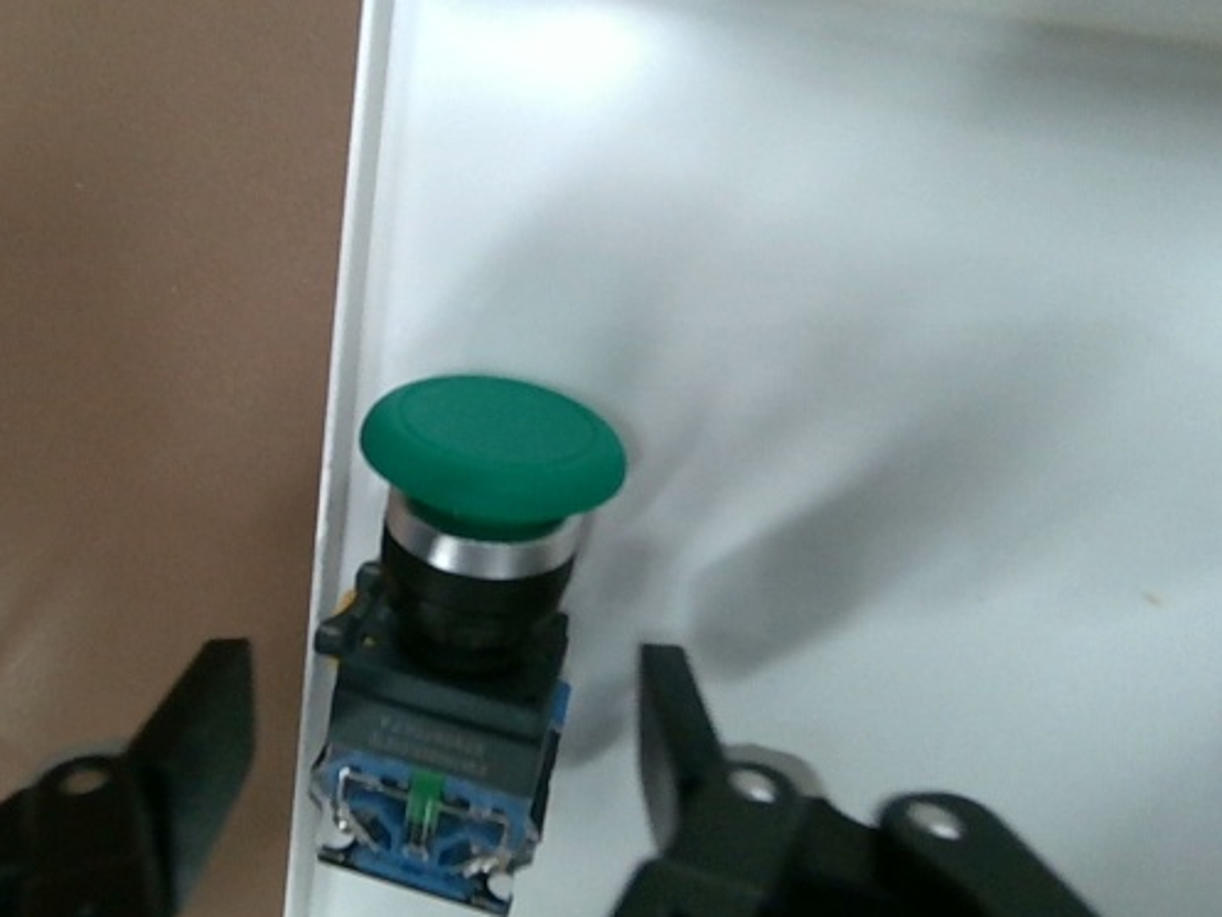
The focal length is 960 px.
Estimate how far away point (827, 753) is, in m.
0.199
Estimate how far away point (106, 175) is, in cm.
24.2
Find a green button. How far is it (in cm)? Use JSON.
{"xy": [492, 456], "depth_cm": 15.5}
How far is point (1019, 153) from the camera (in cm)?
16.0
